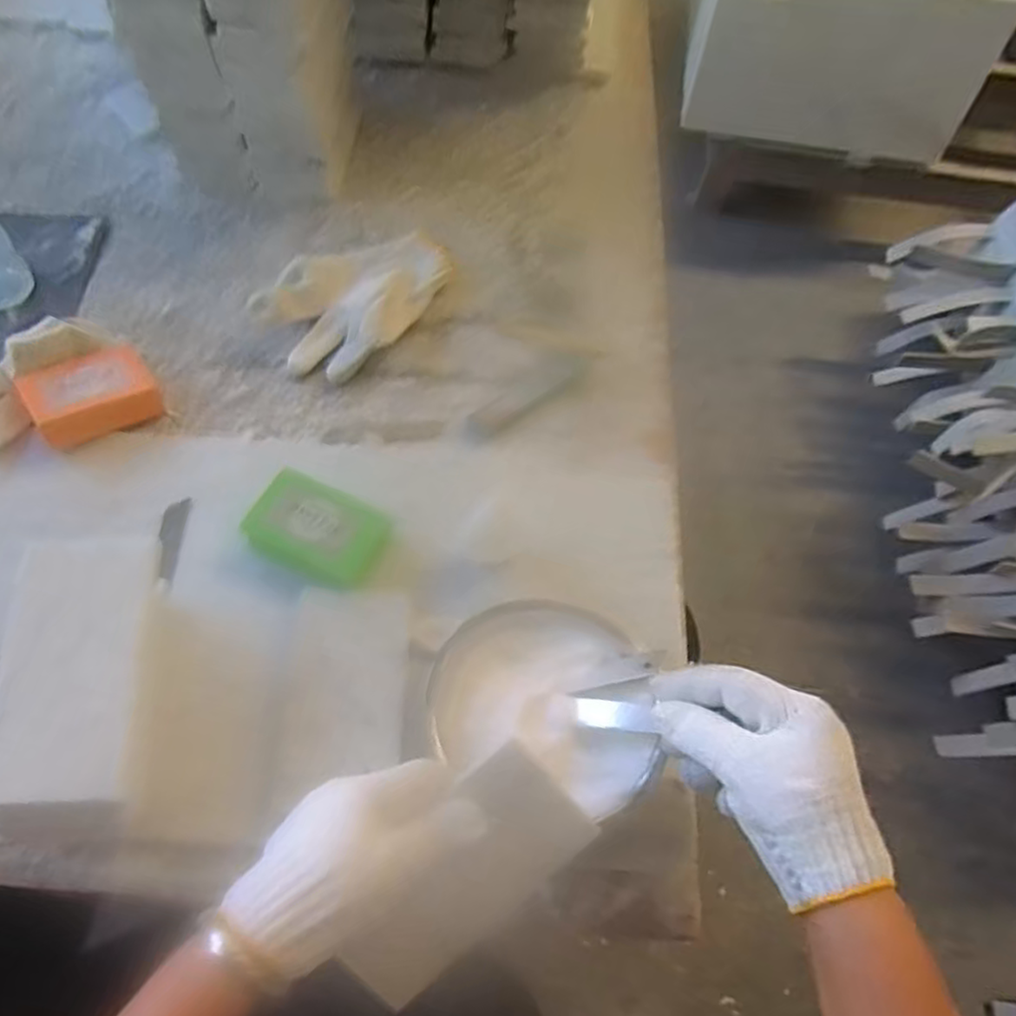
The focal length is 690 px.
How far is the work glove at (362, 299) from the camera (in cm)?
60.5
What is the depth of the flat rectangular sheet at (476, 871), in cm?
37.6
